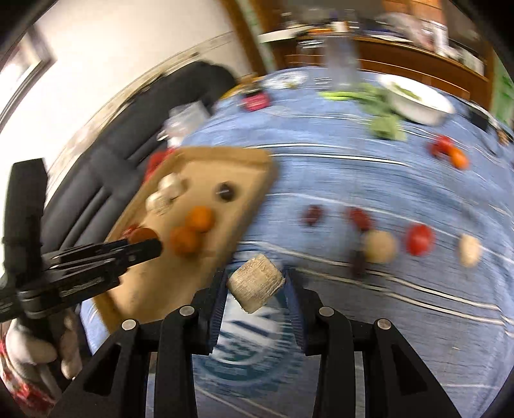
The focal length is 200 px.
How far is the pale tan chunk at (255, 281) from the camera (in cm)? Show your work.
Real size ~ 3.0 cm
Endpoints: (235, 299), (275, 266)
Apparent size = sqrt((275 - 235)**2 + (299 - 266)**2) = 52 px
Depth = focal length * real size / apparent size = 200 * 3.0 / 52 = 11.5 cm
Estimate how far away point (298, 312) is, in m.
0.079
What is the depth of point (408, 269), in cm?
14.2
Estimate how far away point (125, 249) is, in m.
0.137
